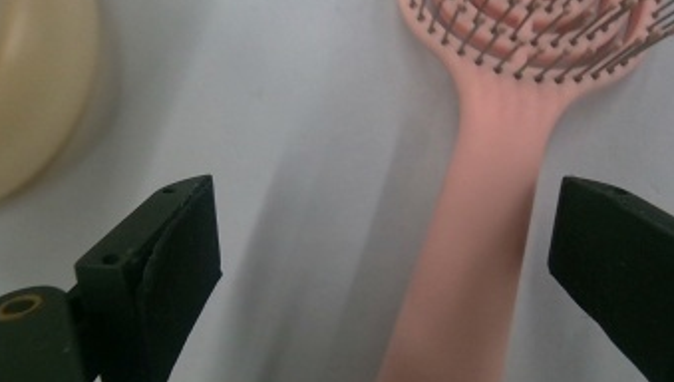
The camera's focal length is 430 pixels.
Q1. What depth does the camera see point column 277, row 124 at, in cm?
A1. 12.9 cm

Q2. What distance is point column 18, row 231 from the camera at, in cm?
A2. 13.4 cm

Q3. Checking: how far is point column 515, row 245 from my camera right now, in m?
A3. 0.095 m

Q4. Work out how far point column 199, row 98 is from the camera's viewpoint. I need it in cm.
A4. 13.2 cm

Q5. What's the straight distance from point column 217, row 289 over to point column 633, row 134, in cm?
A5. 12.7 cm

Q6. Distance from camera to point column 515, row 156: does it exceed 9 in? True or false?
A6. false

